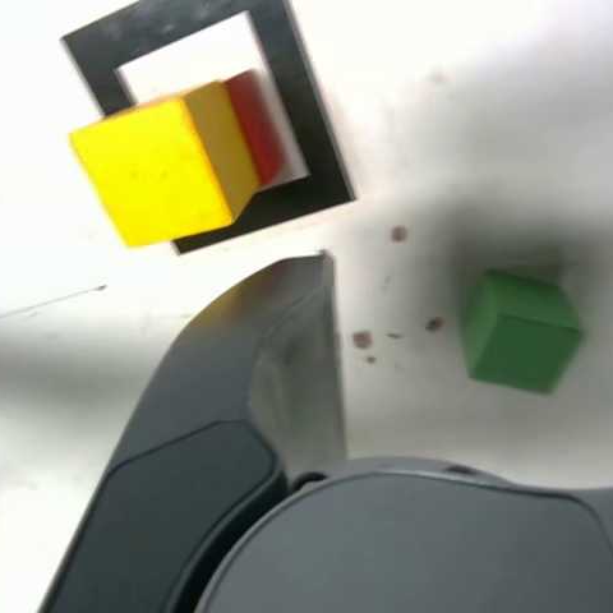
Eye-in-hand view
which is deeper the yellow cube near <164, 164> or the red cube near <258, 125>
The red cube

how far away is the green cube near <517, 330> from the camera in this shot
21.9 centimeters

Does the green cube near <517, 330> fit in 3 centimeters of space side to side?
No

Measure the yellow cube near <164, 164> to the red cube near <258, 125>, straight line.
6.4 centimeters

